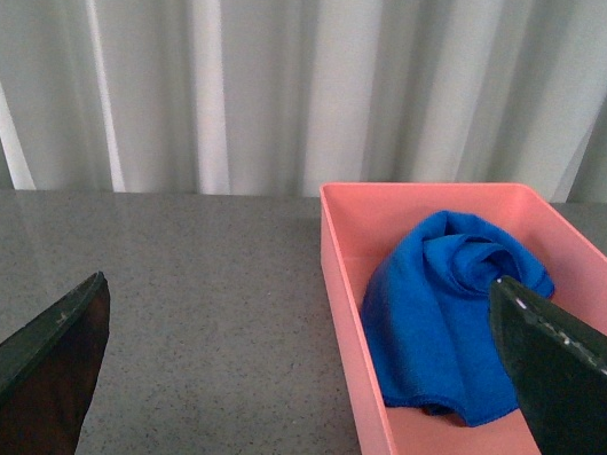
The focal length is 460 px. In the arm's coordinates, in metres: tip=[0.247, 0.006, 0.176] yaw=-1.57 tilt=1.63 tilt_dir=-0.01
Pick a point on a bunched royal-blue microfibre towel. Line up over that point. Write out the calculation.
Bunched royal-blue microfibre towel: at (454, 312)
Going straight down, the gripper lands: below the image
Gap right in the image: about 0.172 m
Gap up in the image: about 0.240 m
Image right, in the arm's axes = (cos(yaw), sin(yaw)) = (cos(-1.57), sin(-1.57)) = (0.001, -1.000)
Image up, in the arm's axes = (-sin(yaw), cos(yaw)) = (1.000, 0.001)
Move = gap right * image right + gap up * image up = 0.172 * (0.001, -1.000) + 0.240 * (1.000, 0.001) = (0.240, -0.172) m
Goal = tip + move = (0.247, 0.006) + (0.240, -0.172) = (0.487, -0.166) m
Length of the move = sqrt(0.240^2 + (-0.172)^2) = 0.295 m
Lined up already (within 0.02 m)? 0.295 >= 0.02, so no
